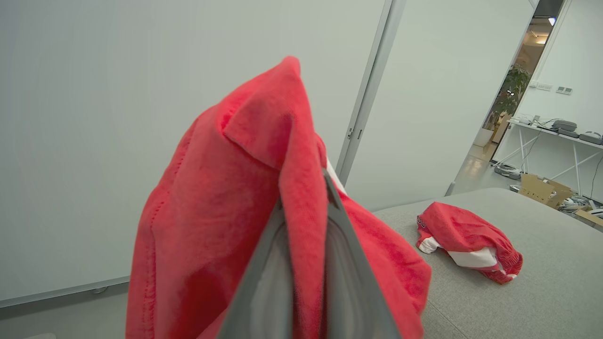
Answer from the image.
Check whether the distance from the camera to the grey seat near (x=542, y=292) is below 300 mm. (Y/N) N
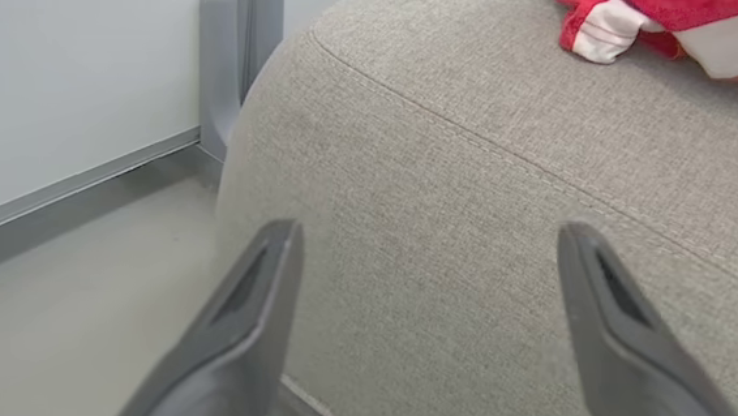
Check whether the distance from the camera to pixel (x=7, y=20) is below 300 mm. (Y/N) N
